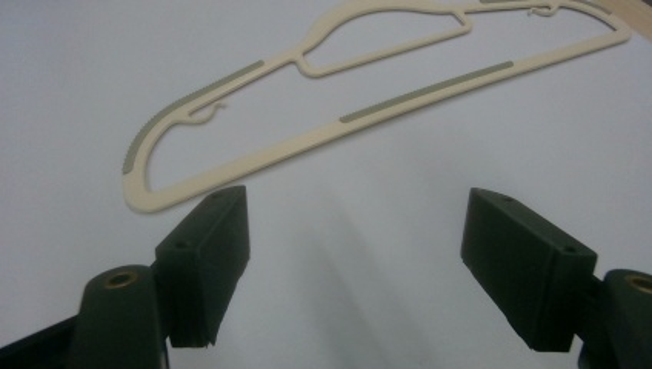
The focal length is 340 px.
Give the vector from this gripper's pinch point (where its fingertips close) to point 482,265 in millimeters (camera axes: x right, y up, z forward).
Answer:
(34, -16, -21)

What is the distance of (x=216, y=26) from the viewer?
0.858ft

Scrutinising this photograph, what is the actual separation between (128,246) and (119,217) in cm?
1.9

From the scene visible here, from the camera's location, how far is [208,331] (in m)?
0.07

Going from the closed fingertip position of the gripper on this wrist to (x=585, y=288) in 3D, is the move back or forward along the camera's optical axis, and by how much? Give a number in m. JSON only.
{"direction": "back", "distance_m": 0.044}

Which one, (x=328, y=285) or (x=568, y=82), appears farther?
(x=568, y=82)

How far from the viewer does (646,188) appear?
0.21 meters

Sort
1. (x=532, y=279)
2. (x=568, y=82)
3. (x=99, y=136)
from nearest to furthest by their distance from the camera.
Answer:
(x=532, y=279) < (x=99, y=136) < (x=568, y=82)

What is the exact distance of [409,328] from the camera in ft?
0.55

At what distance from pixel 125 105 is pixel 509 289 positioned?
0.24m

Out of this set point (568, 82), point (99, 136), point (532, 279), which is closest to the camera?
point (532, 279)

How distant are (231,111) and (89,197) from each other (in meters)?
0.10

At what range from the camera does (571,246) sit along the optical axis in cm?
6.9

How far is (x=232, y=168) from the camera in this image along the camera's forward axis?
0.661ft

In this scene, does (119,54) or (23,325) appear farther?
(119,54)

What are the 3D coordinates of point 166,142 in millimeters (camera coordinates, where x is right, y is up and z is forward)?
(-99, 26, 209)

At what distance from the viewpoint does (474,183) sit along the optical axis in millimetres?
209

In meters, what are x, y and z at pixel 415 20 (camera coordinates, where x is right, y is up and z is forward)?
(0.076, 0.138, 0.280)

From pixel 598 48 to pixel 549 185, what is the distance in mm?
157

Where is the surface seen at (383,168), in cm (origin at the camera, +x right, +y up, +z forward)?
(3.6, 1.0, 21.0)

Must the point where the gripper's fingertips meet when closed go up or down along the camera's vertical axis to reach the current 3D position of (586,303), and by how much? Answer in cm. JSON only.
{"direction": "down", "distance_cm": 1.8}

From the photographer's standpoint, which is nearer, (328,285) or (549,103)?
(328,285)

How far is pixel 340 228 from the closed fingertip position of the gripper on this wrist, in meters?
0.08

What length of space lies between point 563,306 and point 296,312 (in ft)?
0.40

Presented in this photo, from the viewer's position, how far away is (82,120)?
213mm

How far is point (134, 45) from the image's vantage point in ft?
0.81
